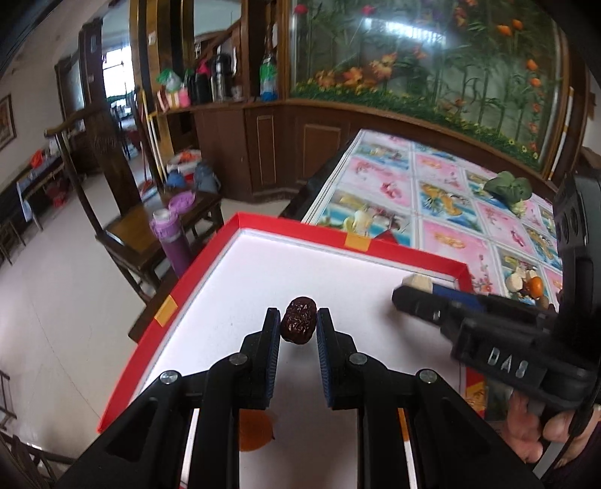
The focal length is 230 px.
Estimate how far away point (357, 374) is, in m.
0.073
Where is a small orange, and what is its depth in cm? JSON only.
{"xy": [255, 427], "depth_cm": 10.5}
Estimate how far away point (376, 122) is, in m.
1.081
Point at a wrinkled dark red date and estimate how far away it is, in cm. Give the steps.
Pixel: (299, 321)
Opposite edges: (292, 342), (307, 297)
Size in the image = sqrt((307 - 292)^2 + (342 - 297)^2) = 47 px
Real size: about 2.5 cm
Depth = focal length * real size / size in the image = 230 * 2.5 / 47 = 12.2 cm
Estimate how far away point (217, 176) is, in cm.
156.0
